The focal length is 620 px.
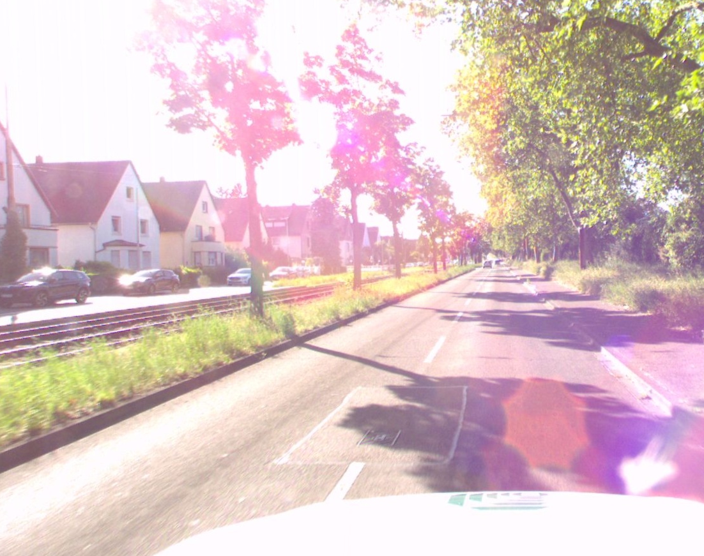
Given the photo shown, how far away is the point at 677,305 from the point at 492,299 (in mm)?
11677

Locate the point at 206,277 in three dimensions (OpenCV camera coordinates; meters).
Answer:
(-11.26, -0.14, 55.50)

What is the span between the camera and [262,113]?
12.9m

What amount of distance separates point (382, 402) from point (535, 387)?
5.96ft

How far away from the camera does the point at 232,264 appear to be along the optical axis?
66600mm

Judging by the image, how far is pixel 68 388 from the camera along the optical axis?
7229mm

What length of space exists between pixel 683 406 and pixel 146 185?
230 ft

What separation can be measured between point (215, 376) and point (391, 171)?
49.4 ft

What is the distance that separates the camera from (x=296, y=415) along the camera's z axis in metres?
6.60

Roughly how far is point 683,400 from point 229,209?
261 feet

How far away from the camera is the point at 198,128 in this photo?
1353cm

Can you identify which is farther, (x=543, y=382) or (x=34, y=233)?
(x=34, y=233)

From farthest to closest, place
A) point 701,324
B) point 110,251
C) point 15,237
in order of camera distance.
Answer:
point 110,251
point 15,237
point 701,324

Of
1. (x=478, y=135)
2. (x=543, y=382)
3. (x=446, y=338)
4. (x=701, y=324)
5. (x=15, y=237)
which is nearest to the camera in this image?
(x=543, y=382)

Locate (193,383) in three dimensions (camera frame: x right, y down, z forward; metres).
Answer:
(-1.85, 1.30, 8.50)

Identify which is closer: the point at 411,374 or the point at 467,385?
the point at 467,385

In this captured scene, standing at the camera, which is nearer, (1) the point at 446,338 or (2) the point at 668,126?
(1) the point at 446,338

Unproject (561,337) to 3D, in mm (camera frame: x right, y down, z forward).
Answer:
(4055, 1132, 11346)

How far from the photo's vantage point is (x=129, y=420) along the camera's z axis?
6896mm

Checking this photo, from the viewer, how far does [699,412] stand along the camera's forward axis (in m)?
5.10

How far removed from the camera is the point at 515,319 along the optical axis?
579 inches

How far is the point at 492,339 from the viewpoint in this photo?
1128cm

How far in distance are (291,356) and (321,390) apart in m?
3.01
